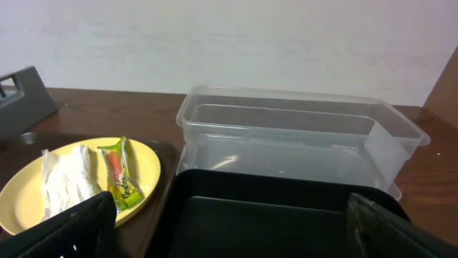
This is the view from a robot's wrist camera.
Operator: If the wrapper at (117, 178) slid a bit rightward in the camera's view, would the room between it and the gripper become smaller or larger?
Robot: smaller
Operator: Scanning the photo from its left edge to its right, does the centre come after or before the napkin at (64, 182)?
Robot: after
